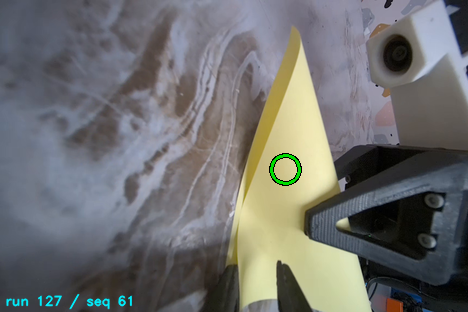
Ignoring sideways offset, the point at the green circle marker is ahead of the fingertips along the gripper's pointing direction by 2.7 centimeters.
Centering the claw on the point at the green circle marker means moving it 1.5 centimeters right and 4.3 centimeters up.
